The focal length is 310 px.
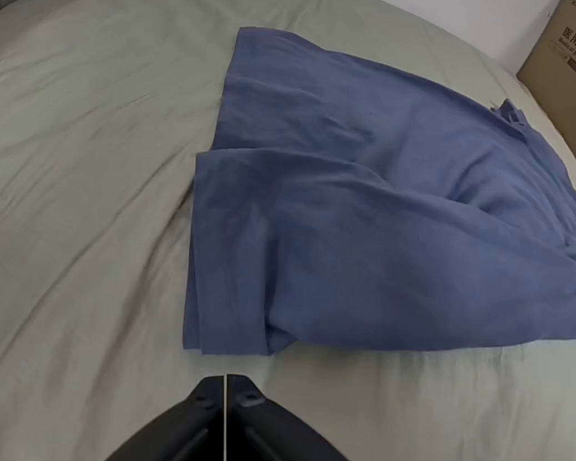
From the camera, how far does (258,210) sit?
18.9 centimetres

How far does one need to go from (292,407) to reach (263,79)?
285 millimetres

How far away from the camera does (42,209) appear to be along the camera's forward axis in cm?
15.5

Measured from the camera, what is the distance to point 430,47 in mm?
595

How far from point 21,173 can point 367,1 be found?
2.988 feet

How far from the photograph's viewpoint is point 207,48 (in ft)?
1.021

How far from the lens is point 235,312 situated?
15.0 centimetres

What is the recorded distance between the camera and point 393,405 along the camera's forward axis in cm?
15.6

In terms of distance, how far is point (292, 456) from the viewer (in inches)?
2.46

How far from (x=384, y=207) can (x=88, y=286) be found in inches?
7.42

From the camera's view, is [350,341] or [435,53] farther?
[435,53]

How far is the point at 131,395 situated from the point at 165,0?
0.538m

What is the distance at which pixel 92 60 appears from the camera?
25.7 centimetres

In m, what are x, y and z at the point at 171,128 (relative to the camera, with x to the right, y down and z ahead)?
(-0.086, -0.080, 0.222)

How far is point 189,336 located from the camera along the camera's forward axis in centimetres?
14.2

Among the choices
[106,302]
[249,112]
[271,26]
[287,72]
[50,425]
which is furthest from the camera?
[271,26]

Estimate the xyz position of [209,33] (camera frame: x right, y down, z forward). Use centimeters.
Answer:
(-8.6, -24.9, 33.8)

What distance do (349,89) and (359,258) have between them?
231 mm

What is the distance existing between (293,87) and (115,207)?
0.708ft

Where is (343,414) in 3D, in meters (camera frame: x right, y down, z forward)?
(0.033, 0.094, 0.145)

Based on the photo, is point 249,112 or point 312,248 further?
point 249,112

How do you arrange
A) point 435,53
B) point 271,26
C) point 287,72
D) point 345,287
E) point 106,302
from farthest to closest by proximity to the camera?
point 435,53
point 271,26
point 287,72
point 345,287
point 106,302

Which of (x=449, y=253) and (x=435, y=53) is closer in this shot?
(x=449, y=253)
